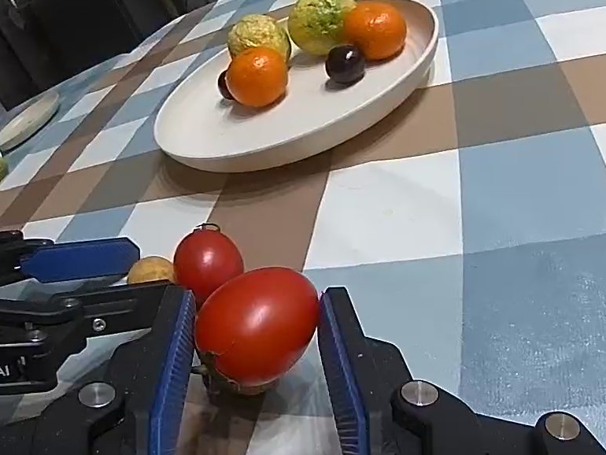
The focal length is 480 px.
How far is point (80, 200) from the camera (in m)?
0.355
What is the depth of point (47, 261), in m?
0.221
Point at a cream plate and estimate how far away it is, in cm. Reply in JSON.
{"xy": [199, 129], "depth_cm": 33.8}
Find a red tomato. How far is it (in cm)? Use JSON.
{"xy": [256, 324], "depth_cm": 11.5}
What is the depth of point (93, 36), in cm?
226.3
